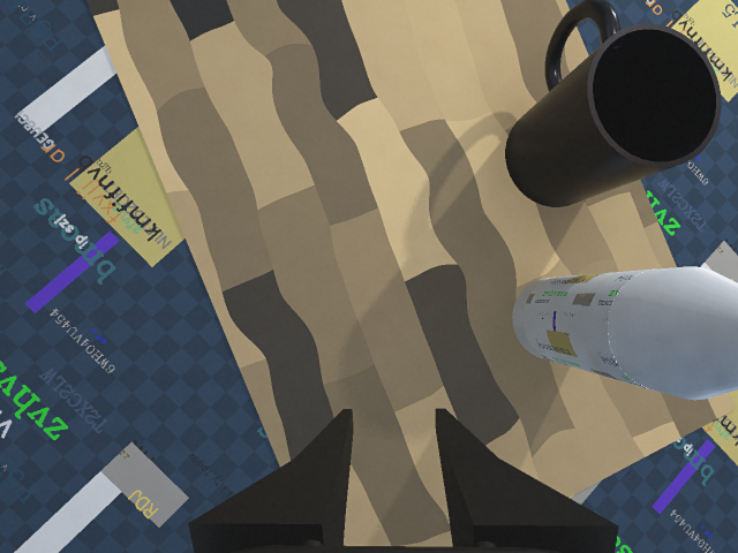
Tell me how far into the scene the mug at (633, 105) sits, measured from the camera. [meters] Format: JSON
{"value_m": 0.249}
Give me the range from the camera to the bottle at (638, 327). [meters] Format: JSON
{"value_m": 0.166}
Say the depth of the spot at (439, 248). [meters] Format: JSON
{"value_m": 0.272}
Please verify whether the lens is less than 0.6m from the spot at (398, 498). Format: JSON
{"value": true}
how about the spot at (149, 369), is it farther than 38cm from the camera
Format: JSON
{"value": false}
